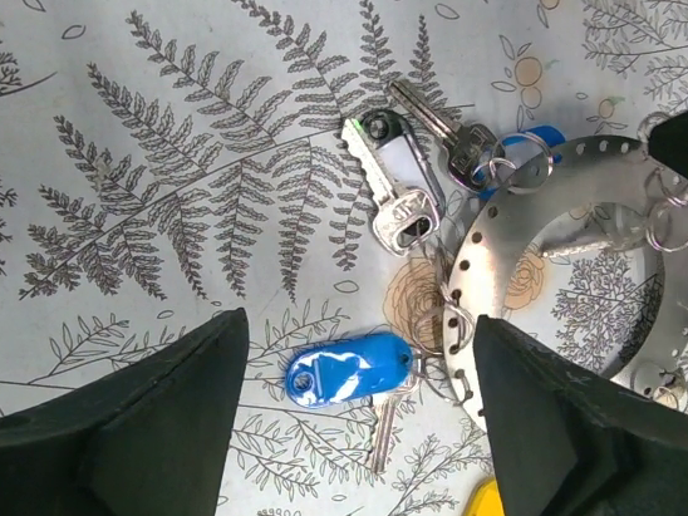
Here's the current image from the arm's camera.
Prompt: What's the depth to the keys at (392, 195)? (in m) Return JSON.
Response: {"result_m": 0.195}

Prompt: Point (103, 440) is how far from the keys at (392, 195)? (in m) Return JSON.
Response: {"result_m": 0.140}

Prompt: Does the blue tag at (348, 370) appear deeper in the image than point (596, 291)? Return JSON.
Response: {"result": false}

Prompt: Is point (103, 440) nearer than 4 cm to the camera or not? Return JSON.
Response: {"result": false}

